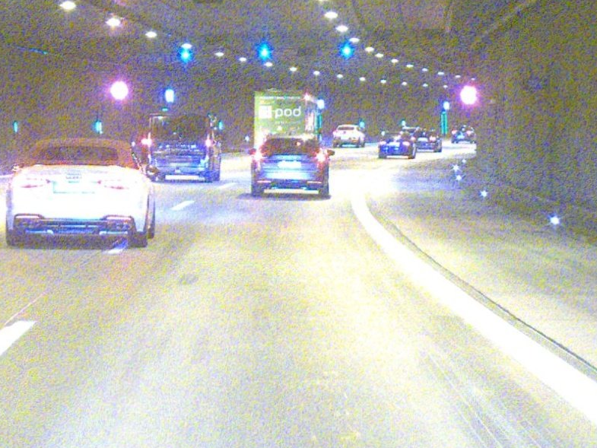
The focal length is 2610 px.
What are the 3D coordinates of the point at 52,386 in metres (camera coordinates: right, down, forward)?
(-1.44, 0.95, 15.27)

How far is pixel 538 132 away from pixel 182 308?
40.1 metres

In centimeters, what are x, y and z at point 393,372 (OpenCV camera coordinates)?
(60, 93, 1654)

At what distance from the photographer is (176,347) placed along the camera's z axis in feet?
58.7

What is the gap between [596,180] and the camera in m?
47.3

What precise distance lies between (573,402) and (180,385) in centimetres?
240

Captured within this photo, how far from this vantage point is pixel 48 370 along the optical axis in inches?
641

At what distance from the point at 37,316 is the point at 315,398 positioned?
6499mm

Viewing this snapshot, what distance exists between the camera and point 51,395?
14.8 metres

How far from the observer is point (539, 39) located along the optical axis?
59966 millimetres

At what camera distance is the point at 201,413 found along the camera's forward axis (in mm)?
13910

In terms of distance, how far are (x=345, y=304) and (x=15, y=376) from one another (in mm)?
7248

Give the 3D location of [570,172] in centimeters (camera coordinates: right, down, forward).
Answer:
(557, -106, 5341)

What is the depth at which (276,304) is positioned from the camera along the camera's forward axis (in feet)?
73.8

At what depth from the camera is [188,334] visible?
19.3 m

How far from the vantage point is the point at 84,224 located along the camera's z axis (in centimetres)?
3175
